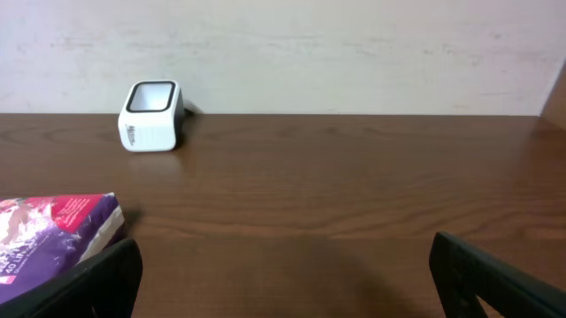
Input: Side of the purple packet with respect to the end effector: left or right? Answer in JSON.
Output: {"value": "left"}
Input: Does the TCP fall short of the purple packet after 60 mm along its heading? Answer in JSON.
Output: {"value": true}
